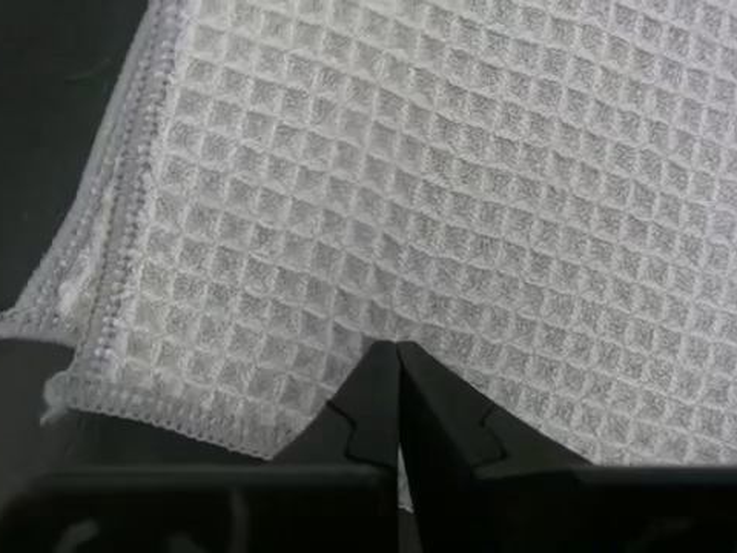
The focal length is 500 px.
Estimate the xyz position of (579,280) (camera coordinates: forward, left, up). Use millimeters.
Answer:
(124, -52, -1)

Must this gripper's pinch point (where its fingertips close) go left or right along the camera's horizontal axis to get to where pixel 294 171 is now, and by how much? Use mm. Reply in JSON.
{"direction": "left", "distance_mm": 23}

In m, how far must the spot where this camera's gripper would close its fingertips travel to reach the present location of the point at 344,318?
0.02

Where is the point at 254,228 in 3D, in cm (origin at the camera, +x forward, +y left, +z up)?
(11.3, 2.6, 1.1)

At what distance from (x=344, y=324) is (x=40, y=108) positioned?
3.32 inches

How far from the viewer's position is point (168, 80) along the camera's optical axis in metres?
0.11

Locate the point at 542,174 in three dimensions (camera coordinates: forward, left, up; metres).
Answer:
(0.122, -0.042, 0.025)

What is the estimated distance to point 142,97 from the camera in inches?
4.31

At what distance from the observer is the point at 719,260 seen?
12.8cm

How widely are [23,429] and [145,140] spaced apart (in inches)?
2.80

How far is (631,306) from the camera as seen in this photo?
12.7 cm

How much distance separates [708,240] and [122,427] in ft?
0.49

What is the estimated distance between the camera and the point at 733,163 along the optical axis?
0.13 metres

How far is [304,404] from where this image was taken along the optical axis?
0.11m

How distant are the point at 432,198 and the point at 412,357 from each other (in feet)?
0.13

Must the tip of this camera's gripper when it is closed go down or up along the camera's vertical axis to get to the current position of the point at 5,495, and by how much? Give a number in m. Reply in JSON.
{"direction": "down", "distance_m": 0.030}

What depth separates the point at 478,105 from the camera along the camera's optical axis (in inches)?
4.69

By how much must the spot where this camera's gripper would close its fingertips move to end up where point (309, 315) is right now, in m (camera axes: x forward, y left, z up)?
(0.006, 0.020, 0.011)

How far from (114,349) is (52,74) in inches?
2.50

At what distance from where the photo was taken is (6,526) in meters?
0.04

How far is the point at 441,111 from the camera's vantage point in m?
0.12

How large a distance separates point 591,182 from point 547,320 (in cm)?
3.5
